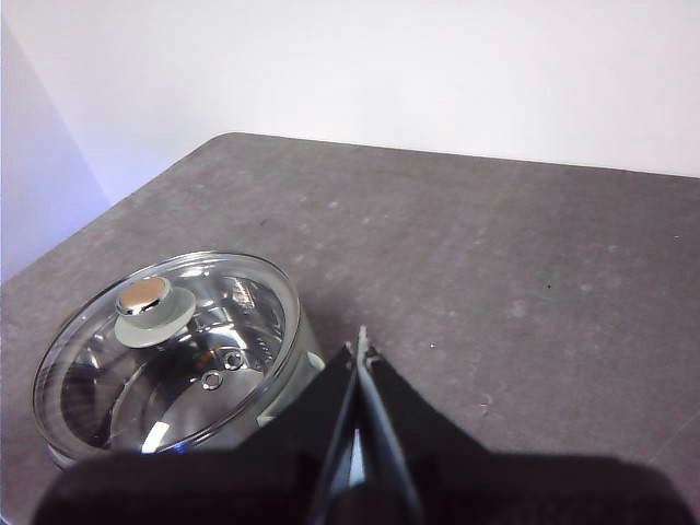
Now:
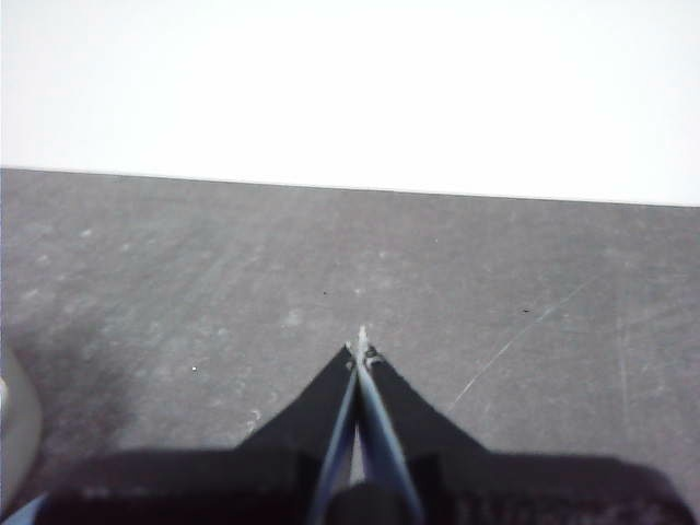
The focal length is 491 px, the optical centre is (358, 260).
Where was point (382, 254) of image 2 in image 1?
[611, 248]
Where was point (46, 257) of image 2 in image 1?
[306, 225]
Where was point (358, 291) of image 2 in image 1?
[584, 288]
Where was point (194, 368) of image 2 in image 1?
[432, 345]
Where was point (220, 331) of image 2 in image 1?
[451, 314]
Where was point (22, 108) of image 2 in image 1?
[279, 85]
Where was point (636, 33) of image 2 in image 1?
out of view
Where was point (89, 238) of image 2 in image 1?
[336, 210]
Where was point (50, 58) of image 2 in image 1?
[305, 42]
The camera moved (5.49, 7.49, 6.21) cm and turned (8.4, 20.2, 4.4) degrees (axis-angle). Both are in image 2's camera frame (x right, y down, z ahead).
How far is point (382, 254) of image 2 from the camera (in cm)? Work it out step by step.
Same point in image 1: (611, 248)
Lens distortion: small
With the camera's turn undone = (611, 248) rotated by (-8.4, -20.2, -4.4) degrees = (421, 307)
Shift in y = 307 - 254 = 53 px
Pixels from centre = 307 - 260 = 47 px
Depth = (focal length * move down - pixels from centre * move ahead) / shift = (491 * 7.49 - 47 * 6.21) / 53 = (3677.59 - 291.87) / 53 = 3385.72 / 53 = 63.9 cm
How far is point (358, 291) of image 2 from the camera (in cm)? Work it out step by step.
Same point in image 1: (584, 288)
Lens distortion: small
With the camera's turn undone = (584, 288) rotated by (-8.4, -20.2, -4.4) degrees = (403, 346)
Shift in y = 346 - 291 = 55 px
Pixels from centre = 346 - 260 = 86 px
Depth = (focal length * move down - pixels from centre * move ahead) / shift = (491 * 7.49 - 86 * 6.21) / 55 = (3677.59 - 534.06) / 55 = 3143.53 / 55 = 57.2 cm
